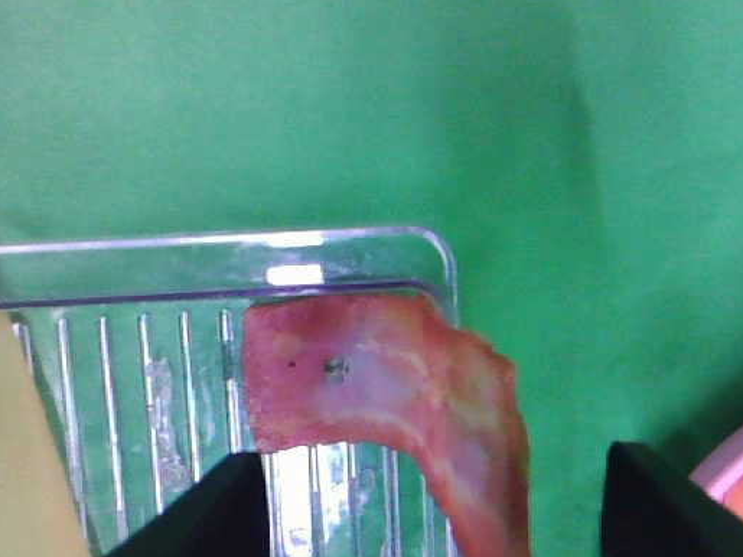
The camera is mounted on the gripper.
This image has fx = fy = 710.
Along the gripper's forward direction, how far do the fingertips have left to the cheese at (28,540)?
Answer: 58mm or so.
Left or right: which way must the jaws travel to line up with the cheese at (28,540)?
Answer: Left, judging by the image.
